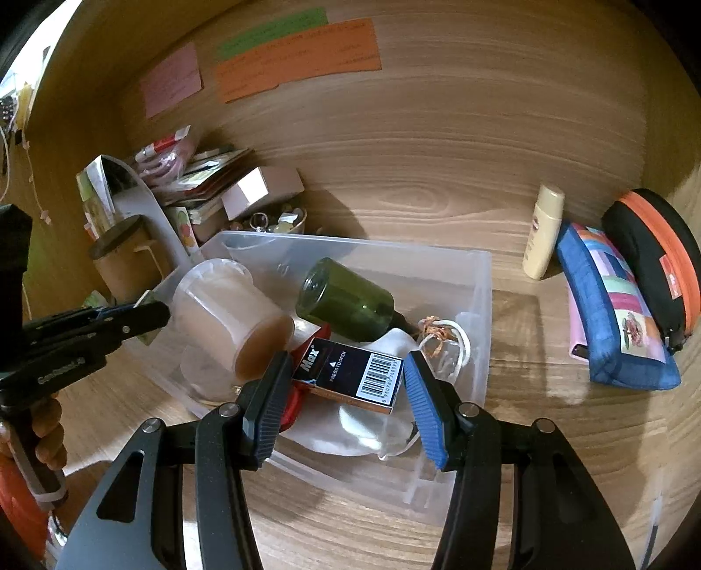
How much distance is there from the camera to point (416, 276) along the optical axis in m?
0.20

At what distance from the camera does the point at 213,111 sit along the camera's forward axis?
27.8 centimetres

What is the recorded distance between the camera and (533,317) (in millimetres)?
213

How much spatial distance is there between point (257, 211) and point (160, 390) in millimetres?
222

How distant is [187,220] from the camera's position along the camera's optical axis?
27.2cm

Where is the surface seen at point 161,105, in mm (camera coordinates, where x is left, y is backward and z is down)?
(296, -279, -299)

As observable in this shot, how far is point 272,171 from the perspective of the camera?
0.27 m

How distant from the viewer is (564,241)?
20.5cm

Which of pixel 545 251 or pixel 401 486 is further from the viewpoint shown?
pixel 545 251

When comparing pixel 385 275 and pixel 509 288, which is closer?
pixel 385 275

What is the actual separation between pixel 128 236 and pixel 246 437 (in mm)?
312

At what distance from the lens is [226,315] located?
0.14 m

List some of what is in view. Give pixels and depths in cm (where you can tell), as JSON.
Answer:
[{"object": "cream tube", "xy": [543, 233], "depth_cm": 21.3}, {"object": "green glass bottle", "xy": [345, 298]}, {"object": "black-orange case", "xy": [657, 263]}, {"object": "blue patchwork pouch", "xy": [614, 315]}, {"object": "clear plastic bin", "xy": [477, 280]}, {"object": "pale pink-lidded cup", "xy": [227, 315], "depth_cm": 14.5}]

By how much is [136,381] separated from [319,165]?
1.068 feet

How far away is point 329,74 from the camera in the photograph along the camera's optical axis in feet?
0.72

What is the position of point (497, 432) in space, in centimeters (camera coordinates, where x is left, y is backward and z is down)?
(-4.5, -6.3, 4.2)

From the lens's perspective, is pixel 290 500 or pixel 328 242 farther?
pixel 328 242

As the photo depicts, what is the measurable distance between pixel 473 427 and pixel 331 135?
0.30 meters
